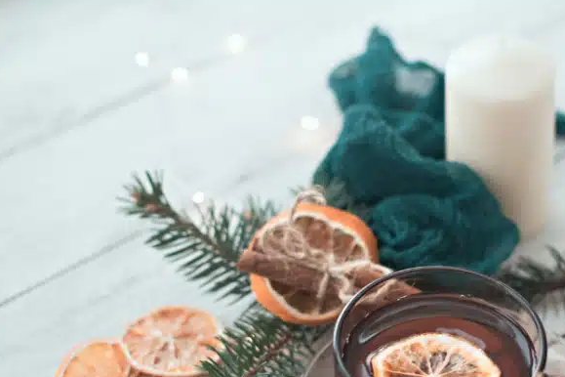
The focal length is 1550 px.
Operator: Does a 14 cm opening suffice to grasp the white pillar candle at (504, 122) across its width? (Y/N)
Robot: Y
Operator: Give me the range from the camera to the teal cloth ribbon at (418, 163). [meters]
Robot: 0.829 m
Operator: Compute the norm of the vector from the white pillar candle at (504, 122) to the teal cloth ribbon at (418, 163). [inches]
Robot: 2.0 in
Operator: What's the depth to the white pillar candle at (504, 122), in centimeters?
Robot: 82.4 cm
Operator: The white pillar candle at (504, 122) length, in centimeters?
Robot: 10.7 cm
